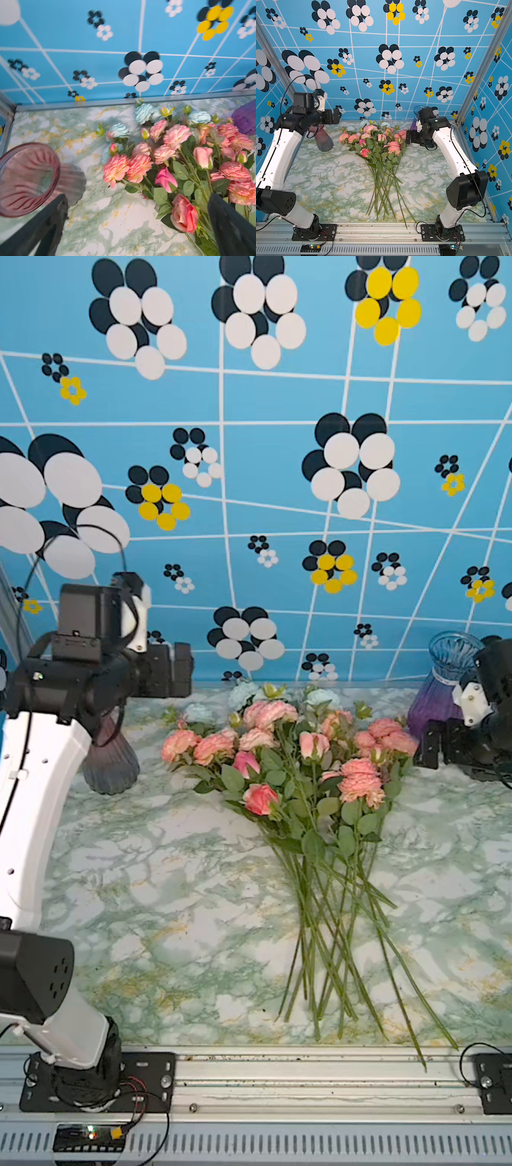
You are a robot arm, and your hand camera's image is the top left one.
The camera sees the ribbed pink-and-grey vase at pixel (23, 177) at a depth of 25.0 cm.
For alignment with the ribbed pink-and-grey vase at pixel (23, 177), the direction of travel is left.
